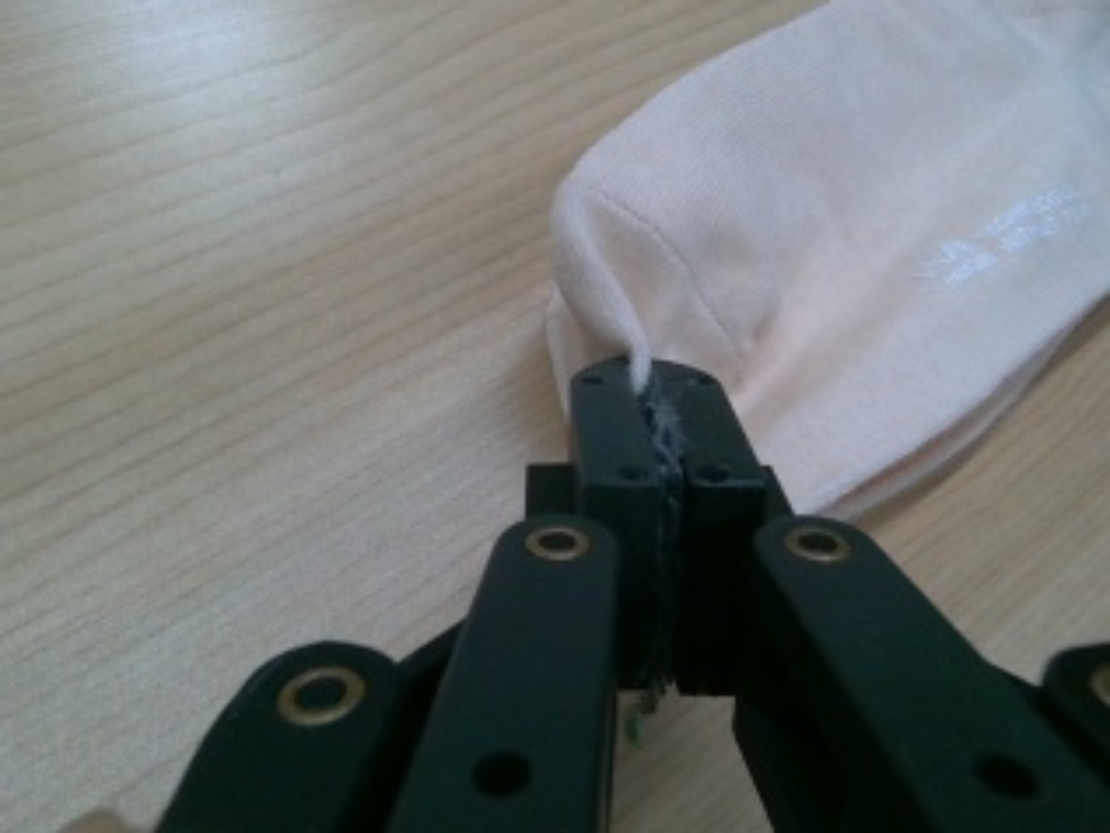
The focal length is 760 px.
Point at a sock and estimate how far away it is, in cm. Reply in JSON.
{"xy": [849, 225], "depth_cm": 13.8}
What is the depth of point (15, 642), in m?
0.097
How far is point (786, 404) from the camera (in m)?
0.117
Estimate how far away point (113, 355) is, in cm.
11.8
